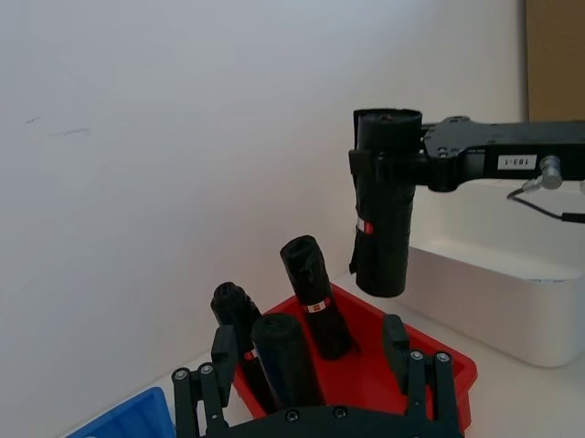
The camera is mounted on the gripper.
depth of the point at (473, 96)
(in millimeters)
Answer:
About 726 millimeters.
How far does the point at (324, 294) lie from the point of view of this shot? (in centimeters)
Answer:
About 41.8 centimeters.
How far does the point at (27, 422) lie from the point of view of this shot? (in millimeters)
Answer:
About 443 millimeters.
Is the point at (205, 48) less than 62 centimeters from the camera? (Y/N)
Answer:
Y.
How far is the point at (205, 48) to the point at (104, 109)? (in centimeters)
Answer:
About 14.8 centimeters.
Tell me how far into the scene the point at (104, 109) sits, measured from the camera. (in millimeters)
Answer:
About 425 millimeters.
